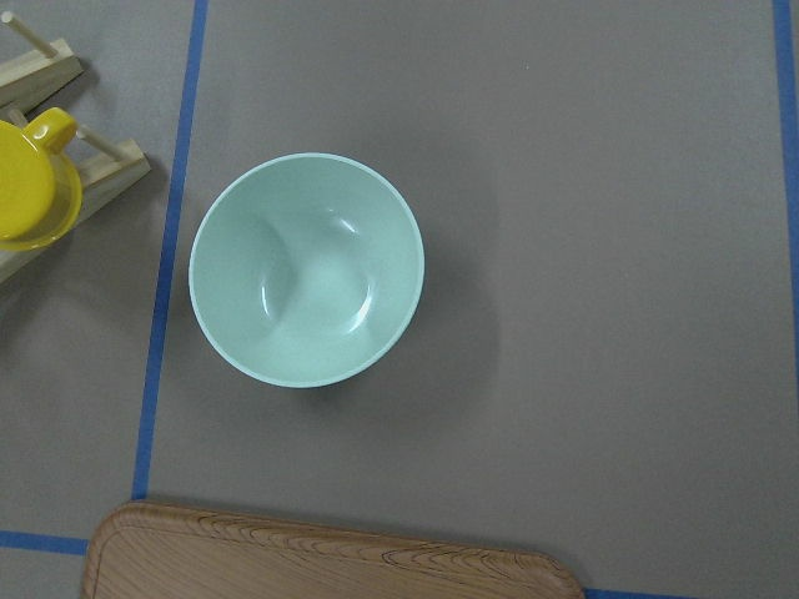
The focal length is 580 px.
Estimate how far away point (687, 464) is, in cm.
33.6
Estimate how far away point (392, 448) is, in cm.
35.7
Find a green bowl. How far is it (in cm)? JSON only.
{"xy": [306, 265], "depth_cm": 37.5}
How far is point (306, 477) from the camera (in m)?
0.359
